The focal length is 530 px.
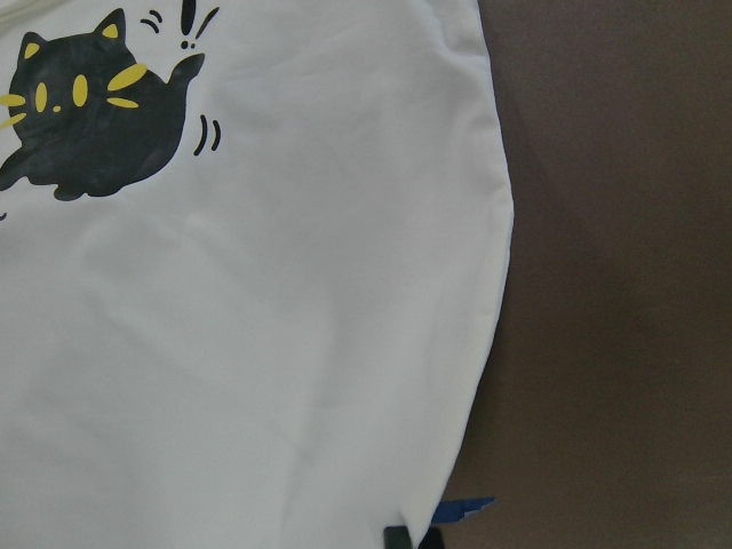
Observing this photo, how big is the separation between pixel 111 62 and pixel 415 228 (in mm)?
213

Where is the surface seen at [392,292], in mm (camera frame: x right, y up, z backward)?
(12, -10, -260)

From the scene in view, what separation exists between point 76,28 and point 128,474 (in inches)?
10.47

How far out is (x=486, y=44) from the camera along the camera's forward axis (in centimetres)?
26.4

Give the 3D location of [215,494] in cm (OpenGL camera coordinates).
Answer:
(-7.5, -11.0, -26.2)

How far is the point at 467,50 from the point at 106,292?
0.233 metres

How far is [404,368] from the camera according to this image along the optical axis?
24.4cm

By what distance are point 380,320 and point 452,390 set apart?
50 mm

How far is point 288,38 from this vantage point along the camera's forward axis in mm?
286

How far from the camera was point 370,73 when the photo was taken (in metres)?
0.274

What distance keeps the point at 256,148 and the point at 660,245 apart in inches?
8.06

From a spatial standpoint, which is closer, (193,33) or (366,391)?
(366,391)

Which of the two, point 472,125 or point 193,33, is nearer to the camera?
point 472,125

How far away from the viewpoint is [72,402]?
0.949 feet

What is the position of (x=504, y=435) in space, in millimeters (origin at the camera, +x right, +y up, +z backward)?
(64, -76, -247)

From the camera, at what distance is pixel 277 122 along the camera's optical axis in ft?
0.931

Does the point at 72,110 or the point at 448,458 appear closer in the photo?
the point at 448,458

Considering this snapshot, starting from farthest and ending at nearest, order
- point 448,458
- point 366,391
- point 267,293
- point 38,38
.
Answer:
point 38,38 → point 267,293 → point 366,391 → point 448,458

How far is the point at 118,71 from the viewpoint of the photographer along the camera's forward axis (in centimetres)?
31.4

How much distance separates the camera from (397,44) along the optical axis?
0.272 m

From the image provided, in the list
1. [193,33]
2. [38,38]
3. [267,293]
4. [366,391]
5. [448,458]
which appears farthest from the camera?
[38,38]

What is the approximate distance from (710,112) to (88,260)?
1.074 feet

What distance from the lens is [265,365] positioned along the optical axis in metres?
0.268
